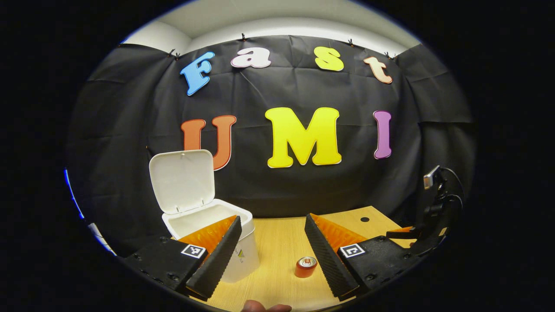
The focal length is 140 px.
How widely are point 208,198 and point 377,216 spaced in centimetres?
84.1

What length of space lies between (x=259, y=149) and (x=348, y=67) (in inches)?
29.62

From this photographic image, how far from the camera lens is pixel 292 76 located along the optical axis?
58.9cm

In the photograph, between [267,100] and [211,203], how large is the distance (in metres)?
0.55

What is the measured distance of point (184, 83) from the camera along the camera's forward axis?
1.914 ft

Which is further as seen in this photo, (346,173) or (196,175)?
(346,173)

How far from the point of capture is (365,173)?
631 millimetres

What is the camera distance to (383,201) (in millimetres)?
658

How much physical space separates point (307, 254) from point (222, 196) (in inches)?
19.91

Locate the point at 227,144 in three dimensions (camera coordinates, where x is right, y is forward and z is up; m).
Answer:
(-0.231, 0.620, 0.084)

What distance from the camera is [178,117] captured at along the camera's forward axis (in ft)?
1.99

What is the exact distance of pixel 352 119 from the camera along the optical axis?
59.5 cm

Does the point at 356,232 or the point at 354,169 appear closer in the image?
the point at 356,232

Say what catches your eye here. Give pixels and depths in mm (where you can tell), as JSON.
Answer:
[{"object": "can", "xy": [305, 266]}, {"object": "bin", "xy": [204, 216], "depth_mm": 362}]

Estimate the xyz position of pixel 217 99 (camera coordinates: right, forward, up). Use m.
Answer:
(-0.303, 0.602, 0.358)

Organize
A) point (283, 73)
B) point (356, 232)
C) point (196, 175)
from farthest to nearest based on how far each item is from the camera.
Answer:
1. point (283, 73)
2. point (356, 232)
3. point (196, 175)

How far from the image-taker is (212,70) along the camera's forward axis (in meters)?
0.58

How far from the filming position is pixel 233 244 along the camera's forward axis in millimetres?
103
